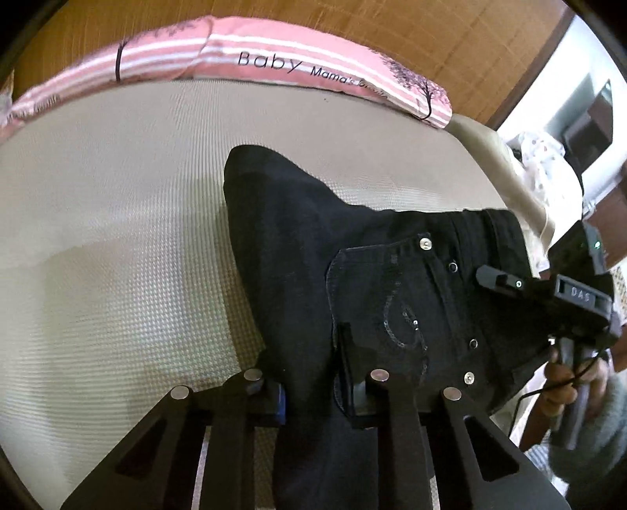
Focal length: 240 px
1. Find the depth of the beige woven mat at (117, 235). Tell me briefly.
The depth is 13.5 centimeters.
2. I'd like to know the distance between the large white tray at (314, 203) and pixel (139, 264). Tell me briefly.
I can't answer that: there isn't a large white tray in the photo.
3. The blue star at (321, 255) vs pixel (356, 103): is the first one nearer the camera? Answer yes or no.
There isn't a blue star in this view.
